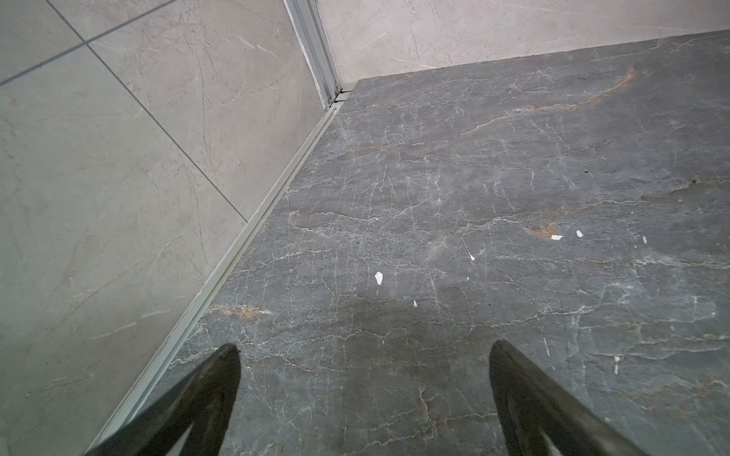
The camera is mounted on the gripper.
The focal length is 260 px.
deeper of pixel x=581, y=257 and pixel x=567, y=141:
pixel x=567, y=141
pixel x=411, y=273 depth estimate:
0.196 m
proximity winner pixel x=332, y=142 vs pixel x=388, y=290:
pixel x=388, y=290
depth at pixel x=65, y=443:
0.211 m
